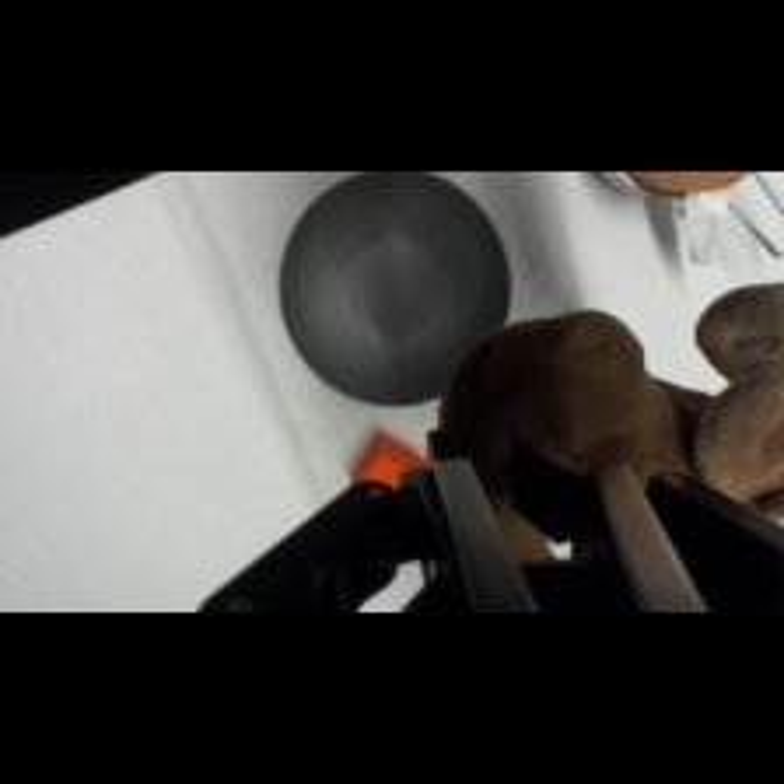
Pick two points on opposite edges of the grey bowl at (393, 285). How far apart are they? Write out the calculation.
Real span ≈ 17.7 cm
Edges: (281, 290), (509, 290)
Span in the image = 509 − 281 = 228 px
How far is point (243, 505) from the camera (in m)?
0.425
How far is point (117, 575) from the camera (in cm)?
43.8
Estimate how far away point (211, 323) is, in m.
0.381
